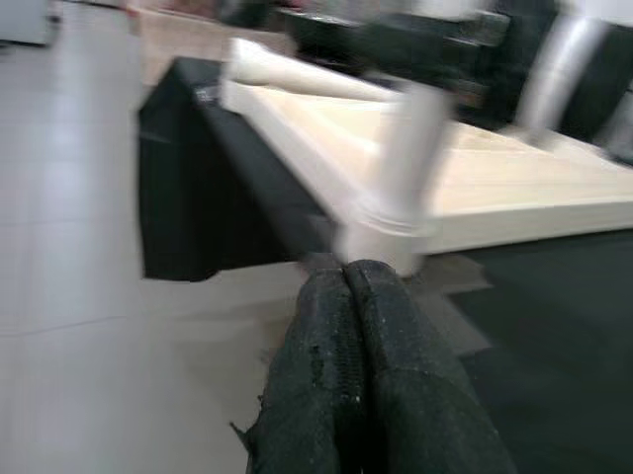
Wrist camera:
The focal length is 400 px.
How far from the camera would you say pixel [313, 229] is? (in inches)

12.2

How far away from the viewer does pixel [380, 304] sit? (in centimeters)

7.4

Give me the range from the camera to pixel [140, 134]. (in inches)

30.7

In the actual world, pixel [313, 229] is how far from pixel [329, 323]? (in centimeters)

24.1

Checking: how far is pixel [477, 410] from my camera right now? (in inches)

2.4

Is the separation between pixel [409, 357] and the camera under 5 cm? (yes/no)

no

